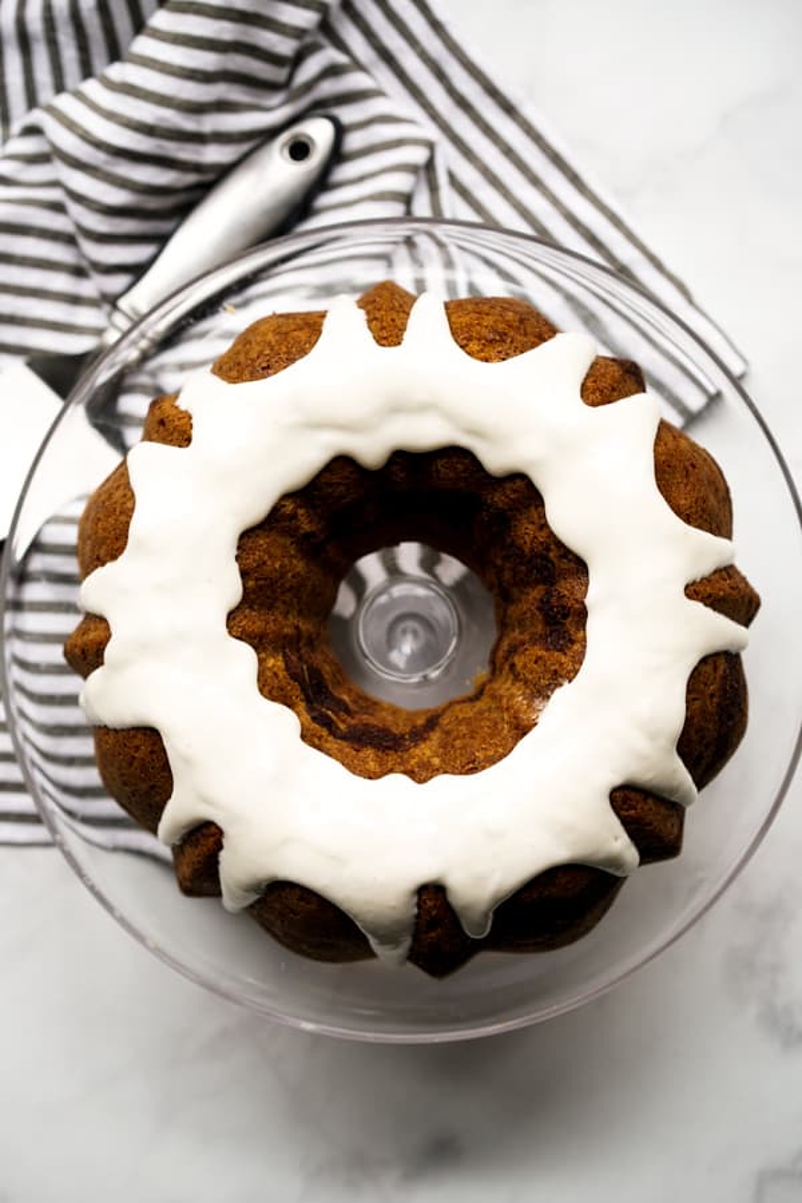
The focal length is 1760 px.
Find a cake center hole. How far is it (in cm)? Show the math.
Position in the image: (413, 626)
Edge pixels: (349, 572), (476, 678)
Span in pixels = sqrt((476 - 349)**2 + (678 - 572)**2) = 165 px
True span ~ 7.0 cm
Distance from the camera = focal length * true span / span in pixels = 1760 * 7.0 / 165 = 74.7 cm
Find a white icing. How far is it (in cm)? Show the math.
Position in the image: (263, 734)
Edge pixels: (87, 686), (729, 558)
Span in pixels = sqrt((729 - 87)**2 + (686 - 558)**2) = 655 px
True span ~ 22.5 cm
Distance from the camera = focal length * true span / span in pixels = 1760 * 22.5 / 655 = 60.5 cm
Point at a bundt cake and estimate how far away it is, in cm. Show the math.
Position in the image: (370, 765)
Edge pixels: (157, 401), (670, 856)
Span in pixels = sqrt((670 - 157)**2 + (856 - 401)**2) = 686 px
True span ~ 23.8 cm
Distance from the camera = focal length * true span / span in pixels = 1760 * 23.8 / 686 = 61.1 cm
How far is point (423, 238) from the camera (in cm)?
71.4
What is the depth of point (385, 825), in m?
0.599
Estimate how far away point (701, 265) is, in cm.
73.7
